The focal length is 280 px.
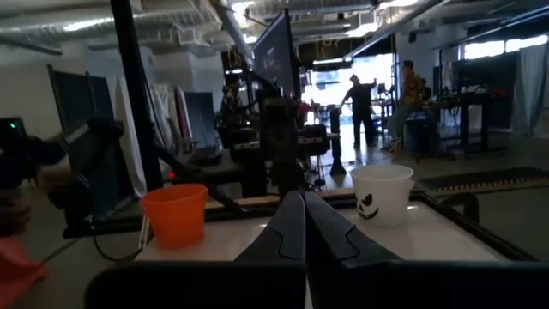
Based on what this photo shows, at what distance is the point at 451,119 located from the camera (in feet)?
15.061

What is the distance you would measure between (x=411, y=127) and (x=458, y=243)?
456.5 centimetres

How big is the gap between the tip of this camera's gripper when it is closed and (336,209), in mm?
693

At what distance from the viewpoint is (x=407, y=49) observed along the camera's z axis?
209.81 inches

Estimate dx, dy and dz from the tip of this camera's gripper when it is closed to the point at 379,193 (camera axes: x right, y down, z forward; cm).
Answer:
(21.9, 6.5, 51.6)

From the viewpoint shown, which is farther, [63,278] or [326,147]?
[63,278]

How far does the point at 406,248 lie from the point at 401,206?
0.116 metres

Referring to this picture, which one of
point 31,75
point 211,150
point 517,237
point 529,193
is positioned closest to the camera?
point 211,150

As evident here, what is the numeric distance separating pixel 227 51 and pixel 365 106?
2.844 meters

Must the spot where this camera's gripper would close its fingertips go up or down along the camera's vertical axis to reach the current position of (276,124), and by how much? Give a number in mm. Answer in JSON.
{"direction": "up", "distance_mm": 80}

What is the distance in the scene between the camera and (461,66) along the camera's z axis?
4.398 m

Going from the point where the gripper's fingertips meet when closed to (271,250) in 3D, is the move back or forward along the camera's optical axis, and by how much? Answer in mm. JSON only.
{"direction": "back", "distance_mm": 47}

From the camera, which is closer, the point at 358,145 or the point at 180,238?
the point at 180,238

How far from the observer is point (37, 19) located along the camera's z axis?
3.666m

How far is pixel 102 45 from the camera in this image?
426.6 cm

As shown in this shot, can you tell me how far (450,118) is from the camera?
4594 millimetres

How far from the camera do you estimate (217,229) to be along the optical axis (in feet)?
2.359

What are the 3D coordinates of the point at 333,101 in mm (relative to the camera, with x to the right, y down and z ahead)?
(1052, -1016, 5228)

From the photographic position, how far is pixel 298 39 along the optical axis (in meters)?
5.303

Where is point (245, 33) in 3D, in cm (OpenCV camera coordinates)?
(-54.1, -212.6, 481.6)

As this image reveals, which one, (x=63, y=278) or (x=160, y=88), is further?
(x=160, y=88)

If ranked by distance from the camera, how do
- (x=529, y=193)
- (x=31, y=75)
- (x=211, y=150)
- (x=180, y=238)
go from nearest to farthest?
1. (x=180, y=238)
2. (x=211, y=150)
3. (x=529, y=193)
4. (x=31, y=75)

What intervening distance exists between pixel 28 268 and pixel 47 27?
3308mm

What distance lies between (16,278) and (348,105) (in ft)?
15.764

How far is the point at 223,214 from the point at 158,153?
0.784ft

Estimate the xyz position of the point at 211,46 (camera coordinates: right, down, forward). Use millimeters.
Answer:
(-1259, -2097, 5347)

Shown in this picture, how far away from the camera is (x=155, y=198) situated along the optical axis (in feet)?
2.228
